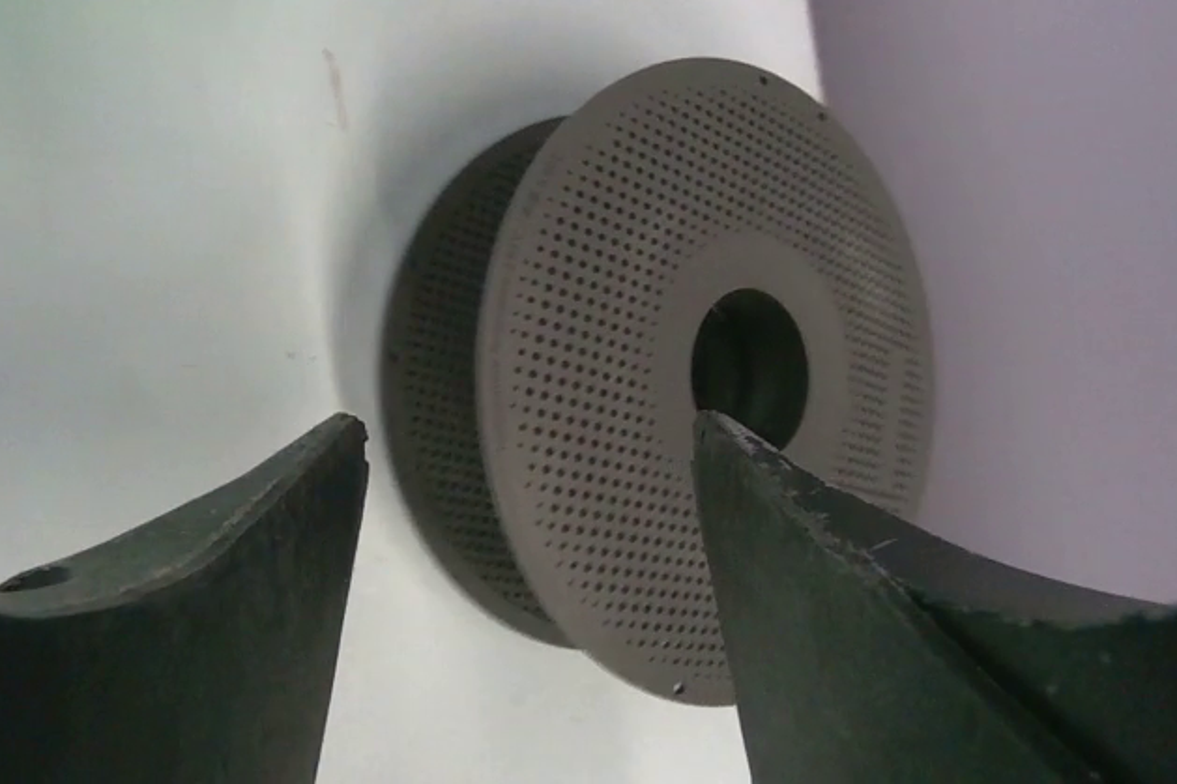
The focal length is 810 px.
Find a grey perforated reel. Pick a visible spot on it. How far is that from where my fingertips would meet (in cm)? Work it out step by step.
Where the fingertips would meet: pixel (527, 431), depth ≈ 14.9 cm
Grey perforated reel: pixel (659, 274), depth ≈ 23.4 cm
Ahead = object depth − fingertip depth = 23.4 − 14.9 = 8.5 cm
Right of the fingertips ≈ 3.8 cm
Down from the fingertips ≈ -3.6 cm
Total distance = √(ahead² + right² + down²) = √(8.5² + 3.8² + (-3.6)²) = 10.0 cm
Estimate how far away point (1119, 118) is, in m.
0.342
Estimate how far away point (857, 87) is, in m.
0.433
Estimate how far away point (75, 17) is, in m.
0.216
